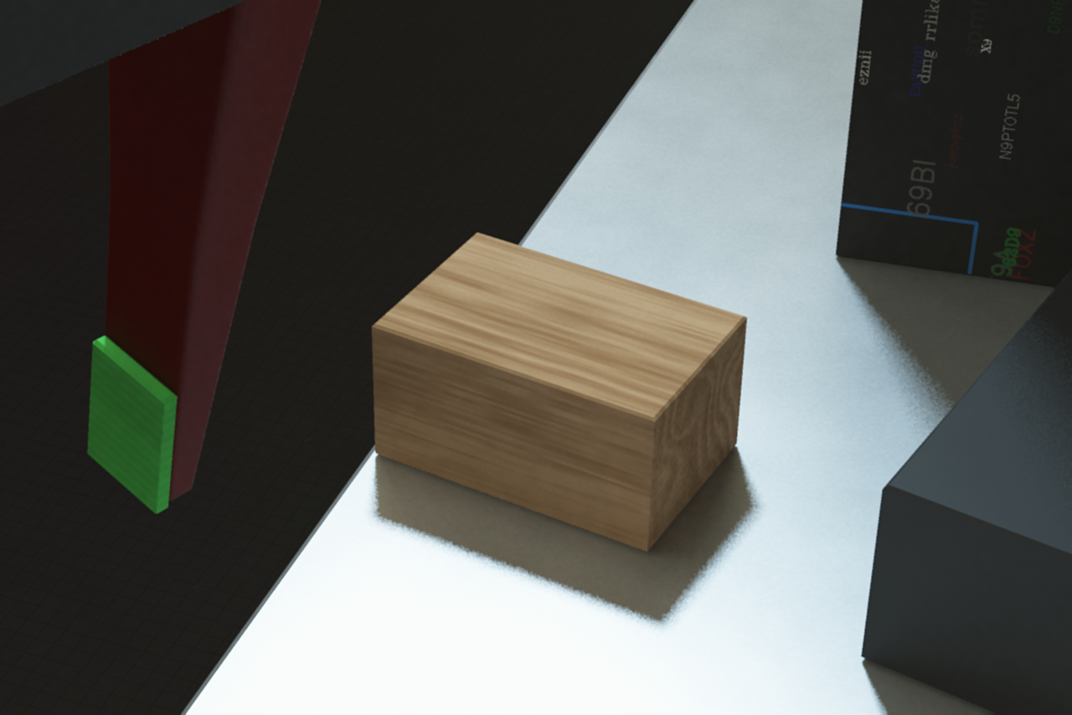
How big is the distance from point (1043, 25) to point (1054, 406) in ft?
0.350

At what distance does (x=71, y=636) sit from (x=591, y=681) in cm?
120.8

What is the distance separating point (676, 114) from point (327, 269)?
1381mm

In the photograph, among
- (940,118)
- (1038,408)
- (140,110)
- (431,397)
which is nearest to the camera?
(140,110)

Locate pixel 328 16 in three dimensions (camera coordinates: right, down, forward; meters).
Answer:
(-0.206, -0.340, 2.339)

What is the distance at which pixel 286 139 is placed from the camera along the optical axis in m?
2.134

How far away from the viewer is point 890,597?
41.2 cm

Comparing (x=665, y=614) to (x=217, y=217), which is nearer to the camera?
(x=217, y=217)

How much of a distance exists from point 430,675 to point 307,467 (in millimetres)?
1322

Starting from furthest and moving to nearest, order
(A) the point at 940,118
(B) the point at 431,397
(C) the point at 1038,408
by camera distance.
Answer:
(A) the point at 940,118 → (B) the point at 431,397 → (C) the point at 1038,408

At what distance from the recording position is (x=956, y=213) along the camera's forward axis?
1.712ft

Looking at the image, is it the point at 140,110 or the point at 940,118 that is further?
the point at 940,118

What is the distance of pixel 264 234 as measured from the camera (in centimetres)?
199.9

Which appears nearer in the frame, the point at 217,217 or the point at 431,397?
the point at 217,217

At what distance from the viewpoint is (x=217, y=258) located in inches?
11.19

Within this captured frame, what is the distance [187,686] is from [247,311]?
1.458 ft

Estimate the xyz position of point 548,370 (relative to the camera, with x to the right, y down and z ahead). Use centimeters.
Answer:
(0.2, 0.2, 44.2)

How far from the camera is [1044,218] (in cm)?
51.7

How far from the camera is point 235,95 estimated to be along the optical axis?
264 mm

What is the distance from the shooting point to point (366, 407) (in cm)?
179.6

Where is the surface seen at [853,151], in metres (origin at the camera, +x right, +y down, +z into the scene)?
(0.070, -0.045, 0.519)

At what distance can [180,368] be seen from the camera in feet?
0.967
